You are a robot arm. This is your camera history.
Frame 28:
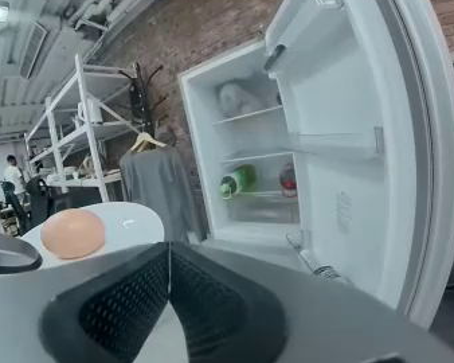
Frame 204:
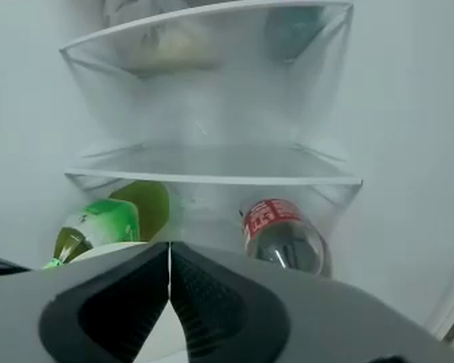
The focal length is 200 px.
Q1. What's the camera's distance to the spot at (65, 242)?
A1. The distance between the camera and the spot at (65, 242) comes out to 22 centimeters.

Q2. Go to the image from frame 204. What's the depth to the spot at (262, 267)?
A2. The spot at (262, 267) has a depth from the camera of 9 centimeters.

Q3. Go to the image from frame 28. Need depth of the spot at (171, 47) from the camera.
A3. The distance between the camera and the spot at (171, 47) comes out to 147 centimeters.

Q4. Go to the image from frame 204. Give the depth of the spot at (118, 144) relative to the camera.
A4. The picture puts the spot at (118, 144) at a depth of 40 centimeters.

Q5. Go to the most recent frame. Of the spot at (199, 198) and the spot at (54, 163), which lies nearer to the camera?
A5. Of the spot at (199, 198) and the spot at (54, 163), the camera is closer to the spot at (54, 163).

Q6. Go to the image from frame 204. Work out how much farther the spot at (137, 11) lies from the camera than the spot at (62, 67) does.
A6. Along the optical axis, the spot at (137, 11) is offset behind the spot at (62, 67) by 6 centimeters.

